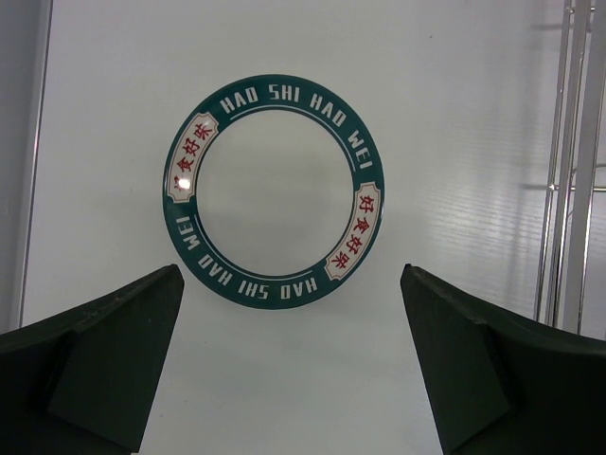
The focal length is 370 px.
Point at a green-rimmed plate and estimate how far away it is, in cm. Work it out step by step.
Pixel: (274, 190)
Edge pixels: (273, 75), (273, 308)
Apparent size = 308 - 75 = 233 px
Real size ≈ 18.1 cm
Distance = focal length · real size / apparent size = 370 · 18.1 / 233 = 28.7 cm
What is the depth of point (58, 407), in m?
0.08
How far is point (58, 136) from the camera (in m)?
0.35
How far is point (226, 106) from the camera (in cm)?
29.7
